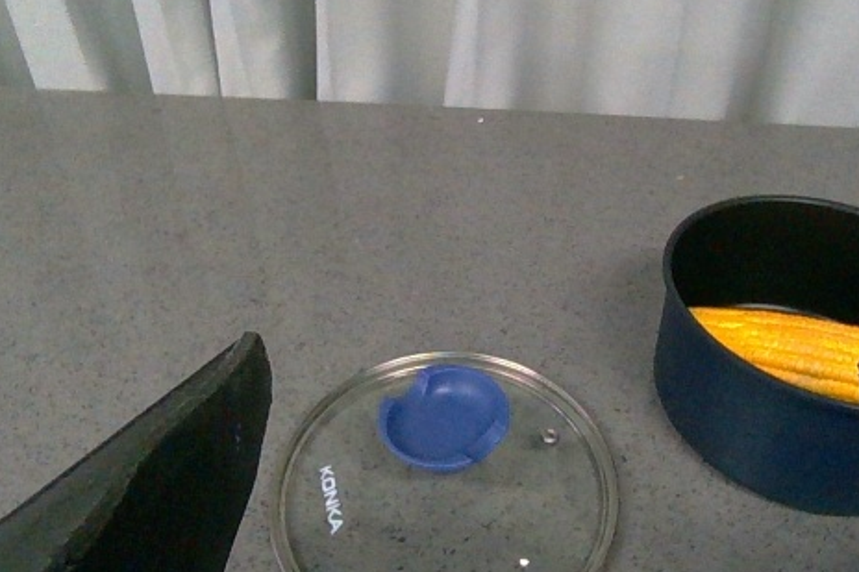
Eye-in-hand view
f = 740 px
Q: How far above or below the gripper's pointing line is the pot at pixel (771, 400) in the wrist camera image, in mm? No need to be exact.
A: down: 163 millimeters
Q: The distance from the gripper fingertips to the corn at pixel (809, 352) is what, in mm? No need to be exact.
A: 314 millimeters
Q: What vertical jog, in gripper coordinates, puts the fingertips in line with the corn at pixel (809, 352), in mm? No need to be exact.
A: down: 179 millimeters
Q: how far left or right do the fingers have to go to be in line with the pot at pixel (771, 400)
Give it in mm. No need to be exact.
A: right: 114 millimeters
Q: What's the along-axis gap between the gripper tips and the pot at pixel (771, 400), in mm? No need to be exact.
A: 159 millimeters
